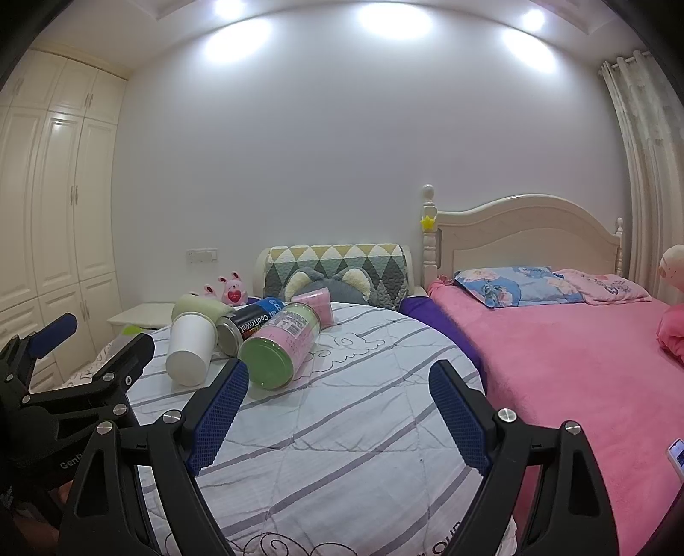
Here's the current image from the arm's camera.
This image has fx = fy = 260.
Q: Let me know the depth of the spot at pixel (342,173).
A) 1.25 meters
B) 0.73 meters
C) 2.15 meters
A: A) 1.25 meters
Q: Seen from the camera, which is farther off, the spot at pixel (351,314) or the spot at pixel (120,257)?
A) the spot at pixel (120,257)
B) the spot at pixel (351,314)
A: A) the spot at pixel (120,257)
Q: Work out how far the spot at pixel (447,395) is from the camera's viewpoint.
A) 0.09 meters
B) 0.02 meters
C) 0.20 meters
D) 0.04 meters
A: A) 0.09 meters
